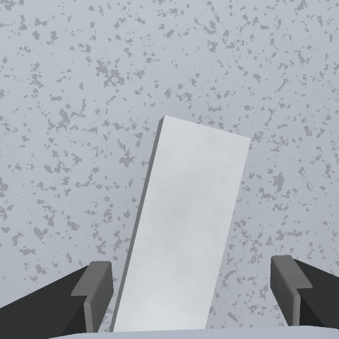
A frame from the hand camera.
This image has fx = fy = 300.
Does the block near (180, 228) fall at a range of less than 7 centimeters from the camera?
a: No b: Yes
a
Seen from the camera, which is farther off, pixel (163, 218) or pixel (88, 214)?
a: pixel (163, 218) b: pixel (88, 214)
b
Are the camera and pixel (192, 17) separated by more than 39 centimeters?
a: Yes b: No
b
